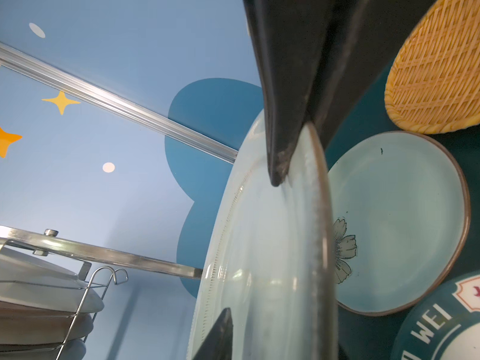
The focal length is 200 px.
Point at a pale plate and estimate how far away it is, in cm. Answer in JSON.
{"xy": [399, 193], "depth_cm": 22.6}
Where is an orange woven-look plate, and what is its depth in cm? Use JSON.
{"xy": [478, 60], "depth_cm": 19.5}
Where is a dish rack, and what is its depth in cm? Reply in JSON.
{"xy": [45, 239], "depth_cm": 18.4}
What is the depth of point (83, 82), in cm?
49.0
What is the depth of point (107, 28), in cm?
39.5
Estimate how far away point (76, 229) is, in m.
0.43
